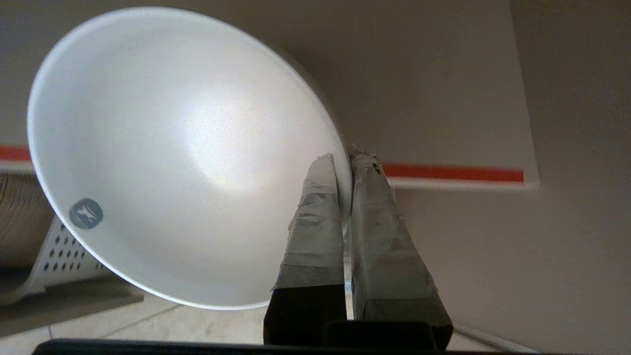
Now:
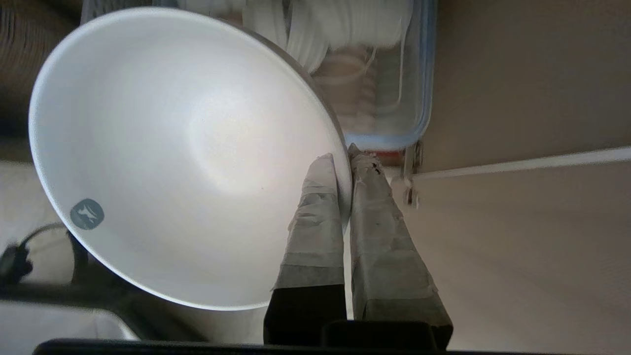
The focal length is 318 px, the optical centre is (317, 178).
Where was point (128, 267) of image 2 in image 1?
moved
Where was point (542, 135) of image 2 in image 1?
[496, 300]
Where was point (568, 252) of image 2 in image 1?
out of view
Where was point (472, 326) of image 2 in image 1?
out of view
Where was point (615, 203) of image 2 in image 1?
out of view
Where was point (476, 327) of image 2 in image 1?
out of view
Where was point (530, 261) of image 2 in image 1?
out of view
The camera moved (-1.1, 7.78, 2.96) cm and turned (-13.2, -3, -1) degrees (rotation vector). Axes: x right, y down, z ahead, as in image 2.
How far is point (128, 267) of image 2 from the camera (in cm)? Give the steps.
Match in image 1: it moved, so can't triangulate
Depth ≈ 13.4 cm
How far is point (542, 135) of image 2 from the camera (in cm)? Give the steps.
Match in image 1: (496, 300)
Lens distortion: small
With the camera's turn undone = (496, 300) rotated by (13.2, 3, 1) degrees = (505, 227)
Disparity in y = 227 - 135 = 92 px
Pixels from centre = 227 - 178 = 49 px
Depth = (focal length * move down - pixels from centre * move ahead) / disparity = (318 * 7.78 - 49 * 2.96) / 92 = (2474.04 - 145.04) / 92 = 2329 / 92 = 25.3 cm
